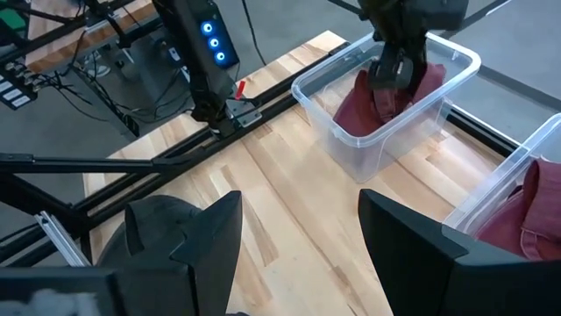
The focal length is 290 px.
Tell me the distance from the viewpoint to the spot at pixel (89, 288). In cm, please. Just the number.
3.5

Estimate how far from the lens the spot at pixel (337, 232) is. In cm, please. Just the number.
47.7

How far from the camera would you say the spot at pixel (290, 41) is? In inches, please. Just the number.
92.6

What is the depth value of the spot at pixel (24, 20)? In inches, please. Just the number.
54.2

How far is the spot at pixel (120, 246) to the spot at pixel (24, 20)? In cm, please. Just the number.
154.8

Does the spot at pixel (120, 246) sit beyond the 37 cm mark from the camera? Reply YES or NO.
YES.

